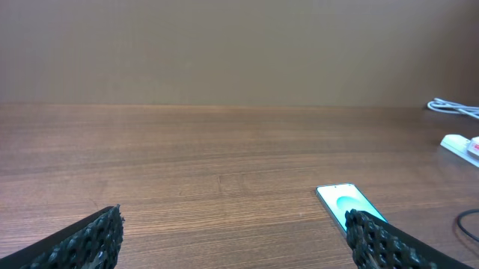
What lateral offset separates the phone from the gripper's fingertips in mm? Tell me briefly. 151 millimetres to the right, roughly.
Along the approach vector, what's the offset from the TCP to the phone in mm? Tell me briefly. It's 211 millimetres.
